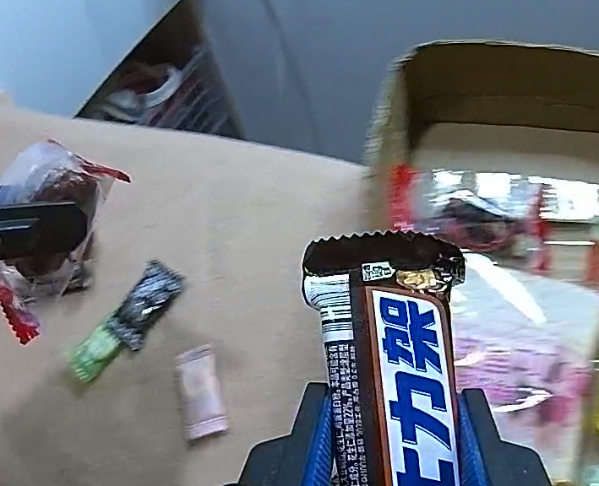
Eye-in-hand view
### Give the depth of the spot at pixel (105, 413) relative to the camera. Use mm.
Somewhere near 269 millimetres.

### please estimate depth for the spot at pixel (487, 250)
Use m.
It's roughly 0.237 metres from the lens.

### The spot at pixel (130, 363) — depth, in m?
It's 0.281 metres away.

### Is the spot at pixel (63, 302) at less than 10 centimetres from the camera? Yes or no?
No.

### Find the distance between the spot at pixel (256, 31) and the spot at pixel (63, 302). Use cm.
Close to 61.6 centimetres.

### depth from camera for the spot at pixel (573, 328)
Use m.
It's about 0.198 metres away.

